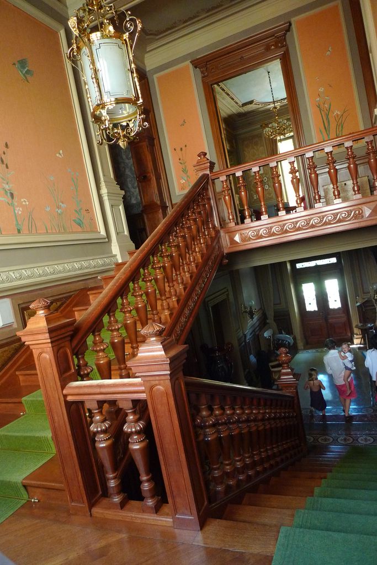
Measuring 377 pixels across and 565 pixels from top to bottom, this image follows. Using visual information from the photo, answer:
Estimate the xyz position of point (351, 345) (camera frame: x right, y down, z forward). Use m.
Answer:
(4.47, 1.72, 10.80)

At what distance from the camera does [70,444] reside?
1.84 meters

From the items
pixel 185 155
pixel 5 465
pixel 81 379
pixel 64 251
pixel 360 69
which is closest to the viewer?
pixel 81 379

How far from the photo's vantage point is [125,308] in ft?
7.96

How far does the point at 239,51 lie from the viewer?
6.32m

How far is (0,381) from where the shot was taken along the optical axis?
10.9ft

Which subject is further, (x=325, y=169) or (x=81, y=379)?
(x=325, y=169)

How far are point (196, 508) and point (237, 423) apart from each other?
2.40 feet

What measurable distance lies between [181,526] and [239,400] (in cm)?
87

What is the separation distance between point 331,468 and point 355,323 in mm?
7743

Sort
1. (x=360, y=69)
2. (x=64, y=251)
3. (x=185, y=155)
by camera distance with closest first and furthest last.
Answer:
(x=64, y=251), (x=360, y=69), (x=185, y=155)

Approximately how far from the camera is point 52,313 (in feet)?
6.25

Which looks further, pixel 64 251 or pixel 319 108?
pixel 319 108

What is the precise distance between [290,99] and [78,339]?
5.51 metres

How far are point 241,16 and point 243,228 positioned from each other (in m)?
4.16

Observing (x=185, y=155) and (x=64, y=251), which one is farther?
(x=185, y=155)

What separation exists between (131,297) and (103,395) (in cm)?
255

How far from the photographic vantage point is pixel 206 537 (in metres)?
1.53

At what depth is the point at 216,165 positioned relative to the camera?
6488mm

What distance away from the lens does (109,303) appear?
2.28 m

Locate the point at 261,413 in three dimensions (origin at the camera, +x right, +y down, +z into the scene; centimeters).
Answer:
(50, 91, 273)

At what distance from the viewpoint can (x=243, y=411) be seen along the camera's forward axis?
2342 millimetres

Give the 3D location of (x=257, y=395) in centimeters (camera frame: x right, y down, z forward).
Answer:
(47, 77, 270)
